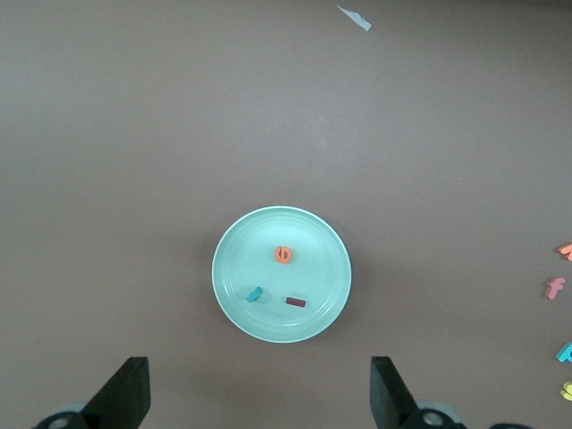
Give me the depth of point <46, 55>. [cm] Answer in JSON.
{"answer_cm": 54.2}
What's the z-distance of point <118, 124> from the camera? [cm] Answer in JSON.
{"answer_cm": 54.5}
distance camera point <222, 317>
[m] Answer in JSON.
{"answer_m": 0.562}
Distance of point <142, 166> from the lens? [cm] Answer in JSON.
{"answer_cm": 54.8}
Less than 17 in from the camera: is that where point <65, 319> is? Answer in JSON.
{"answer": false}
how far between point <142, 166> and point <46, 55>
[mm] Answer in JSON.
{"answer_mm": 210}
